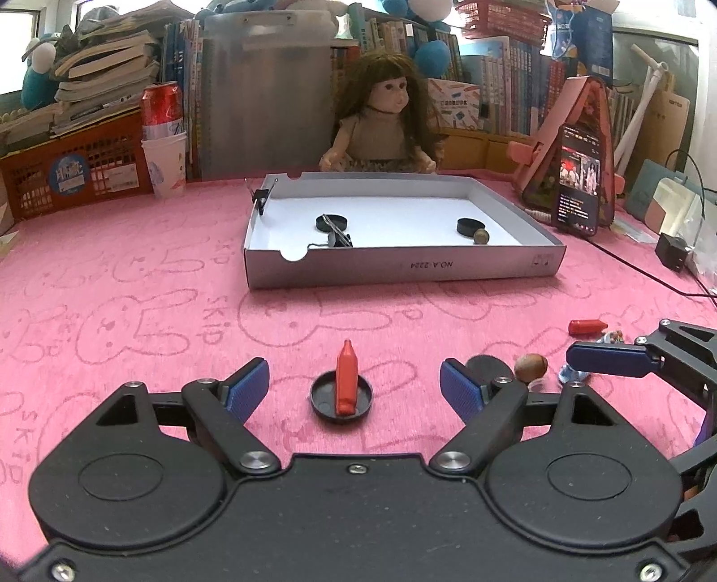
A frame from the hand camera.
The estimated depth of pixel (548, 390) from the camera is 18.4 cm.
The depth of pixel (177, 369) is 18.4 cm.
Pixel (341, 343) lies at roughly 21.5 cm from the camera.
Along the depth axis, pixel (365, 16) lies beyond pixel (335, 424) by 33.0 cm.
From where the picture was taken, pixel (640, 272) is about 33.7 cm away.
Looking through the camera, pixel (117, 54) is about 33.9 cm away.
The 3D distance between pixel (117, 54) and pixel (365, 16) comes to 45.8 cm.
